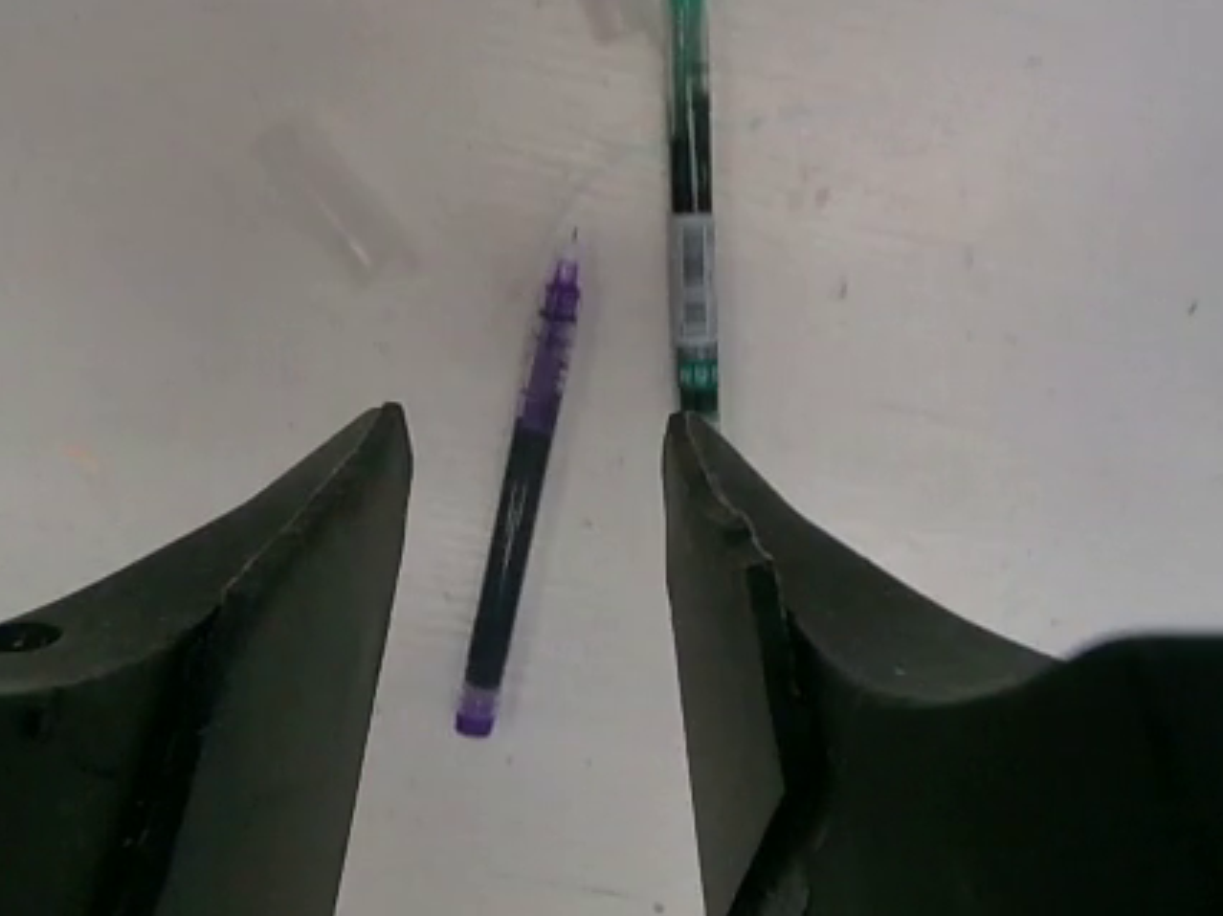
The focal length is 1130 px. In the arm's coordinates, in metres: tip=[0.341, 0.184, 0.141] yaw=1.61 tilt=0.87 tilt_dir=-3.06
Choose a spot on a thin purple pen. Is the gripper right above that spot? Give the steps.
Thin purple pen: pixel (538, 409)
Where the gripper would land: (579, 374)
Gap right in the image ≈ -0.010 m
Gap up in the image ≈ -0.008 m
Image right, in the arm's axes = (cos(yaw), sin(yaw)) = (cos(1.61), sin(1.61)) = (-0.039, 0.999)
Image up, in the arm's axes = (-sin(yaw), cos(yaw)) = (-0.999, -0.039)
Move = gap right · image right + gap up · image up = -0.010 · (-0.039, 0.999) + (-0.008) · (-0.999, -0.039) = (0.008, -0.010) m
Target = tip + move = (0.341, 0.184) + (0.008, -0.010) = (0.349, 0.174) m
Length of the move = √(0.008² + (-0.010)²) = 0.013 m
Lined up (within 0.02 m)? 0.013 < 0.02, so yes
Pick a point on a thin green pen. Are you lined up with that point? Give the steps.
Thin green pen: pixel (690, 116)
Where the gripper would land: (579, 374)
Gap right in the image ≈ 0.024 m
Gap up in the image ≈ 0.060 m
Image right, in the arm's axes = (cos(yaw), sin(yaw)) = (cos(1.61), sin(1.61)) = (-0.039, 0.999)
Image up, in the arm's axes = (-sin(yaw), cos(yaw)) = (-0.999, -0.039)
Move = gap right · image right + gap up · image up = 0.024 · (-0.039, 0.999) + 0.060 · (-0.999, -0.039) = (-0.061, 0.022) m
Target = tip + move = (0.341, 0.184) + (-0.061, 0.022) = (0.280, 0.206) m
Length of the move = √((-0.061)² + 0.022²) = 0.065 m
Lined up (within 0.02 m)? 0.065 ≥ 0.02, so no
